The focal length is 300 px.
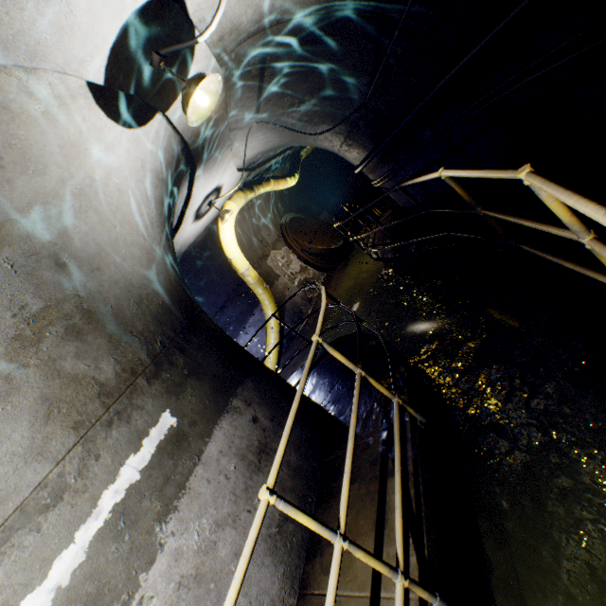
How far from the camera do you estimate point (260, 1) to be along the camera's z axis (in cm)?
304

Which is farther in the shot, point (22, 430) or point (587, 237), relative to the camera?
point (22, 430)

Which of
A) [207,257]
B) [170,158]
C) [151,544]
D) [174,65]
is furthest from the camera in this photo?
[207,257]

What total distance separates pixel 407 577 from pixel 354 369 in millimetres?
1377

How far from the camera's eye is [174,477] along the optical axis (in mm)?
2582

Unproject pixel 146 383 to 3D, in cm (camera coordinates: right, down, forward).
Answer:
(-147, 75, 284)

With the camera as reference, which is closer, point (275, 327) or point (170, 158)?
point (170, 158)

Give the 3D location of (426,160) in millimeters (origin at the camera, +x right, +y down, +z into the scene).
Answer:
(2173, -2506, 5328)

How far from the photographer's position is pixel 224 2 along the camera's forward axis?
2.26m

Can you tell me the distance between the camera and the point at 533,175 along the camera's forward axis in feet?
4.62

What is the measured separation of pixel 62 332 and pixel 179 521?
5.80ft

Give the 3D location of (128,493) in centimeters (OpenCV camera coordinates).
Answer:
(-134, 146, 232)

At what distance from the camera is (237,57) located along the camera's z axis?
3723 millimetres

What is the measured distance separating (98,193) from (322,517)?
12.2 ft

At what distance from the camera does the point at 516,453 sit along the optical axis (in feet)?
9.48

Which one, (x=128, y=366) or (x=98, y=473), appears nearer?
(x=98, y=473)

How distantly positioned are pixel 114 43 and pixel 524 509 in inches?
190

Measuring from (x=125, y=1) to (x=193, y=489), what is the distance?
3683 mm

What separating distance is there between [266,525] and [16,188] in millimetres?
3357

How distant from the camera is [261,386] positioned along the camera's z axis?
377cm

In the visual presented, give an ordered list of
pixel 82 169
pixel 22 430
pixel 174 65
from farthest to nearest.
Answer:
1. pixel 174 65
2. pixel 82 169
3. pixel 22 430

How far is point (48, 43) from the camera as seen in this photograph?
1.79 metres

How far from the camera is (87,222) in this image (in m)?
2.63
